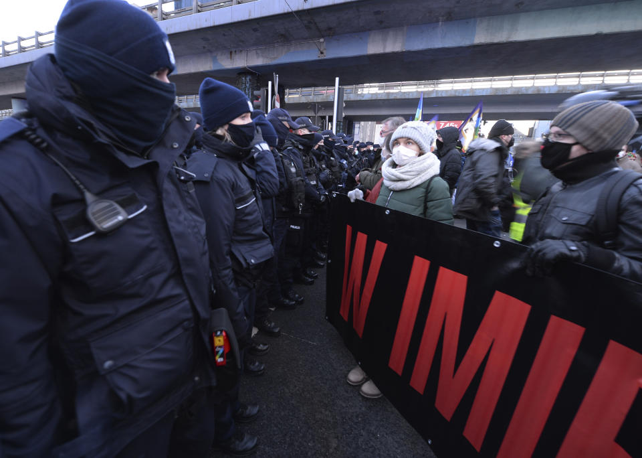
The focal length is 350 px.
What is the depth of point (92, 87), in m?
0.896
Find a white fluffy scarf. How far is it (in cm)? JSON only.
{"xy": [410, 172], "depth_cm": 199.0}
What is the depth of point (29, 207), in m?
0.801
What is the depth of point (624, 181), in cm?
126.0
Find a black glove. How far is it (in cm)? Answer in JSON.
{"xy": [553, 255], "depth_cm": 111.3}
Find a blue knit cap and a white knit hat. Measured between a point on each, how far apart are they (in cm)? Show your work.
Blue knit cap: pixel (221, 103), depth ≈ 159.5 cm
White knit hat: pixel (416, 134), depth ≈ 202.8 cm
Gap in the image plane ≈ 100.6 cm
Depth gap = 202.8 - 159.5 = 43.3 cm
Straight-line distance = √(gap in the image plane² + depth gap²) = √(100.6² + 43.3²) = 109.5 cm
